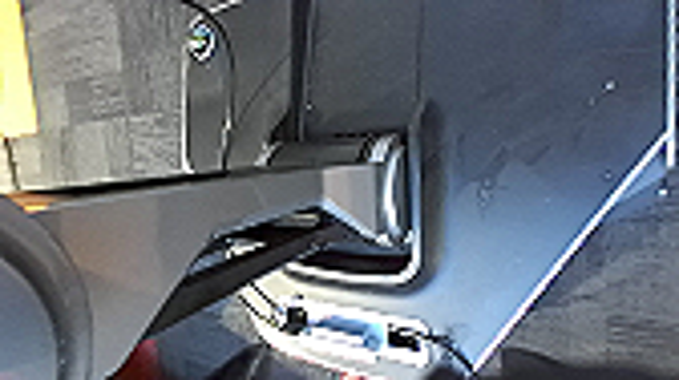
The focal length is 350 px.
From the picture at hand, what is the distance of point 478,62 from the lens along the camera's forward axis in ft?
1.310

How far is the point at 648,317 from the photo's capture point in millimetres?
588

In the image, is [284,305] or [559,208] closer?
[559,208]

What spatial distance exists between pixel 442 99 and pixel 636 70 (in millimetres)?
179

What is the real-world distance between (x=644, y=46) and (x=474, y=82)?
15.0cm

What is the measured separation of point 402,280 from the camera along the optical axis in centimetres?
41.8

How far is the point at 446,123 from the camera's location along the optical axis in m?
0.416

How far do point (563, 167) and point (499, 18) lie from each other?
0.178 meters

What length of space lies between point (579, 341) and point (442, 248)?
0.438 m

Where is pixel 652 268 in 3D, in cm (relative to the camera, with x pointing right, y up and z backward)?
(52.9, -12.4, -57.6)

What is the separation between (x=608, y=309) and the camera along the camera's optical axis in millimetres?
614

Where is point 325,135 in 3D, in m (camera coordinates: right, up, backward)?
(-0.007, 0.085, -0.520)

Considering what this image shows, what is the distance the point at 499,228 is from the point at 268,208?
27.5cm

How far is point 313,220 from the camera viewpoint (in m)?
0.349

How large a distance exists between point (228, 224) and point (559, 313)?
68.5 centimetres

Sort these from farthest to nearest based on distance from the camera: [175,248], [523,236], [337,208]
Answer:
[523,236] → [337,208] → [175,248]

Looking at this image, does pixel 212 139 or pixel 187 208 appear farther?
pixel 212 139

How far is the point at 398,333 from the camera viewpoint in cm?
45.0

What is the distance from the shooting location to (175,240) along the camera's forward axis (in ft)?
0.599

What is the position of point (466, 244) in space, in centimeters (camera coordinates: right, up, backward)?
(15.8, -5.9, -40.8)

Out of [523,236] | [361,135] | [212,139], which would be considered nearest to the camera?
[523,236]

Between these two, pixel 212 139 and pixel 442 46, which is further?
pixel 212 139

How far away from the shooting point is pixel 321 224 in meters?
0.333
